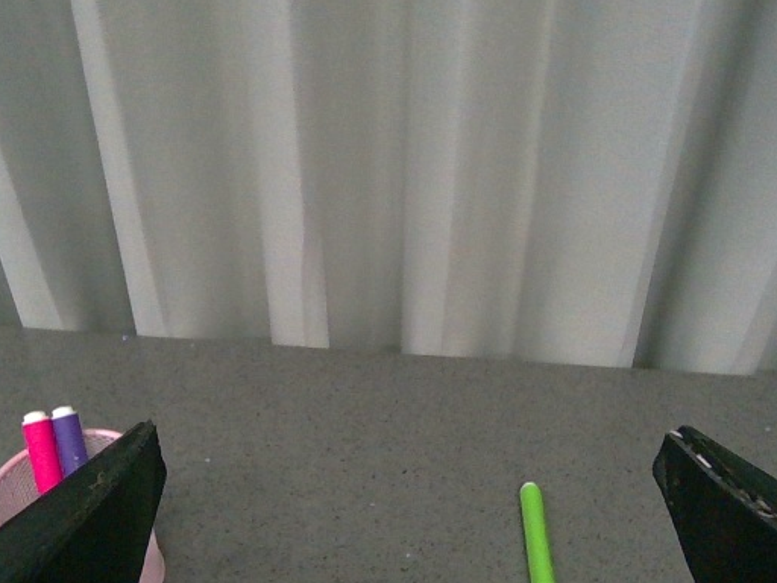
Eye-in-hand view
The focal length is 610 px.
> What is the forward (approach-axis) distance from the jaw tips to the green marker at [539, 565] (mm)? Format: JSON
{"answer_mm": 185}
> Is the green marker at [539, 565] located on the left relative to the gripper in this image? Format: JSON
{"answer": false}
